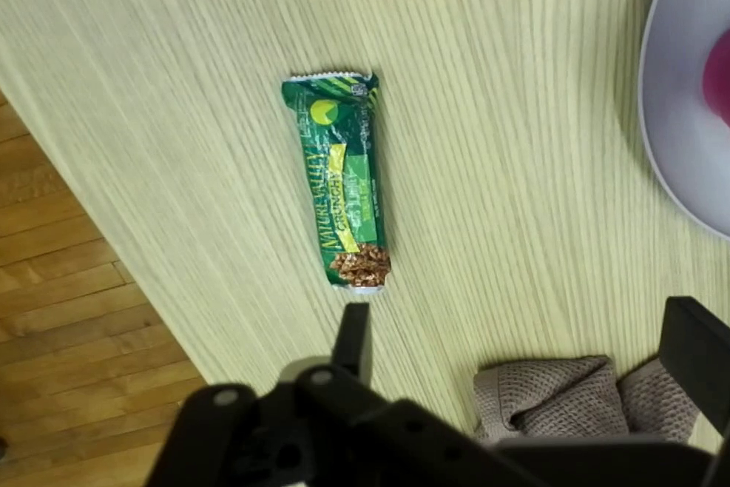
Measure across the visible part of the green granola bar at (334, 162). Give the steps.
Real size ≈ 12.7 cm
Edges: (329, 73), (342, 286)
Size in the image = √((342 − 329)² + (286 − 73)²) = 213 px
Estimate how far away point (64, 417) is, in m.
1.38
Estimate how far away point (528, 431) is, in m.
0.40
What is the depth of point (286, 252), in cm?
34.8
